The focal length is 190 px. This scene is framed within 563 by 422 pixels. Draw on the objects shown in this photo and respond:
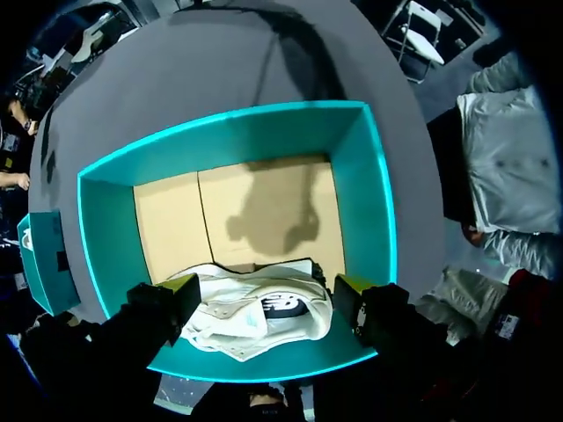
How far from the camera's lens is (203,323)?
0.194 m

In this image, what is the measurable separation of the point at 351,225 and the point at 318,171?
10.0 cm

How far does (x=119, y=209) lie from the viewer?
23.1 cm

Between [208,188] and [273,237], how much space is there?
0.130m

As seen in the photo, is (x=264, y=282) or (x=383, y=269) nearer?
(x=383, y=269)

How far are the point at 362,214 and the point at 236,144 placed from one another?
0.580ft

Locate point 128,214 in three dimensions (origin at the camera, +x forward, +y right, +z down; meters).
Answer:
(0.258, -0.263, 0.008)

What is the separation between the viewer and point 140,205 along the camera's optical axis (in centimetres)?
27.9

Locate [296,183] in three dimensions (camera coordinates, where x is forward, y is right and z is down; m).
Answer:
(0.288, 0.032, -0.043)

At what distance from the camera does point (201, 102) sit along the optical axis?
0.284m

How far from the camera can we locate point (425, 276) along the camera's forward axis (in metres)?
0.301

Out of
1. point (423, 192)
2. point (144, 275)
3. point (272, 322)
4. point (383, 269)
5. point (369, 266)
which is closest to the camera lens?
point (383, 269)

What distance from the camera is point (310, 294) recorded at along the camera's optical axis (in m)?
0.198

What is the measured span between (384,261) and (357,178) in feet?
0.343

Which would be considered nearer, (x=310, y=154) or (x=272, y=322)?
(x=272, y=322)

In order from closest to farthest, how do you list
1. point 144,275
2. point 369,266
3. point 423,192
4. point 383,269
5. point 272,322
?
point 383,269 < point 369,266 < point 272,322 < point 144,275 < point 423,192

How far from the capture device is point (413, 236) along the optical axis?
11.76 inches

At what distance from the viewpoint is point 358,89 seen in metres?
0.293

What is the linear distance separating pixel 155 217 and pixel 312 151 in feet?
0.951

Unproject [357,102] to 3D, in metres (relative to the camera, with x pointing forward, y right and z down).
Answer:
(0.151, 0.082, -0.109)

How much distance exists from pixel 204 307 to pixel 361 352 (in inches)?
8.16

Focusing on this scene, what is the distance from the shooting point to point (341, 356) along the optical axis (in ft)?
0.555

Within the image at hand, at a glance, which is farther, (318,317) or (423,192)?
(423,192)
